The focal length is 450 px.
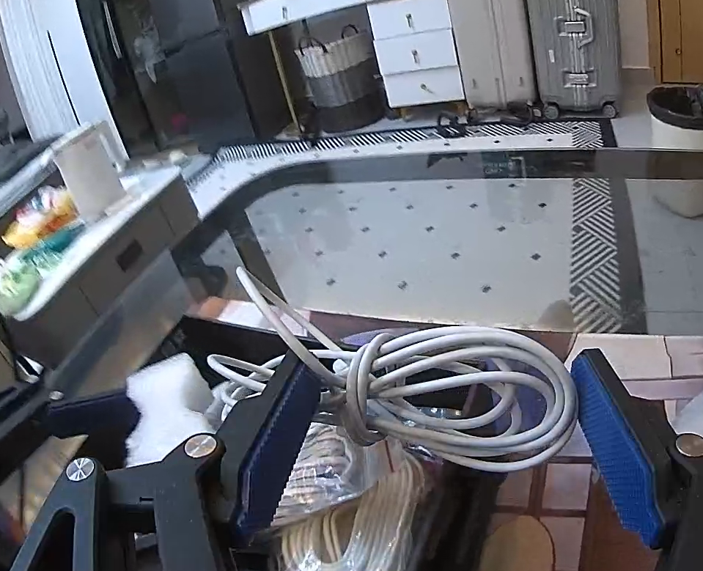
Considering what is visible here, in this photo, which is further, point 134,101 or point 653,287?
point 134,101

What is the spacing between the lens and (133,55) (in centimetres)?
232.5

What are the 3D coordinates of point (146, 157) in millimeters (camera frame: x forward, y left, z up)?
(2742, 1428, 807)

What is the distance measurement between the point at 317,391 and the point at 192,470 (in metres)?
0.05

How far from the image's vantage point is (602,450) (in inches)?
3.42

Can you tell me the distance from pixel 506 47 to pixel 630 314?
1.60 m

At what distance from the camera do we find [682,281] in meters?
0.25

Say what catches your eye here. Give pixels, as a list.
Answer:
- cable coil (461, 397)

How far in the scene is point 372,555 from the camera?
0.15 m

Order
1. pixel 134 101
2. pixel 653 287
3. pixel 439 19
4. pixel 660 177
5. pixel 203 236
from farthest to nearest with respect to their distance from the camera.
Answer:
pixel 134 101 > pixel 439 19 > pixel 203 236 > pixel 660 177 > pixel 653 287

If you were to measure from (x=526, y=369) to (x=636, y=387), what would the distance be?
5.48 inches

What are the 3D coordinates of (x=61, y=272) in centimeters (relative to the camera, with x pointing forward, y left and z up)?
(84.7, 65.2, 1.2)

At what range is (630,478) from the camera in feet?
0.23

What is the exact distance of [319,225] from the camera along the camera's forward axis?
463mm

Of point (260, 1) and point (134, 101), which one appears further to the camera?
point (134, 101)

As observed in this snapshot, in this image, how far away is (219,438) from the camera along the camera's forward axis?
3.41 inches

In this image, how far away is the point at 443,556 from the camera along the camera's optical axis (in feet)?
0.44

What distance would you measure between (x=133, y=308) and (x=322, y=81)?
1.77 metres
